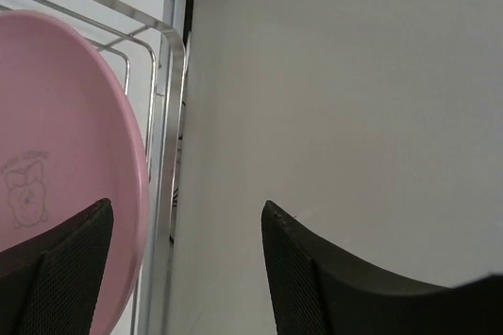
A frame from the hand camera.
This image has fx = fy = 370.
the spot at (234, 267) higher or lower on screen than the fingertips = lower
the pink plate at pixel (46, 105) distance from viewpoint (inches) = 8
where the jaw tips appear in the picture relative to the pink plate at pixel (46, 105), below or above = below
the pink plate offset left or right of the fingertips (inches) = 3 to the left
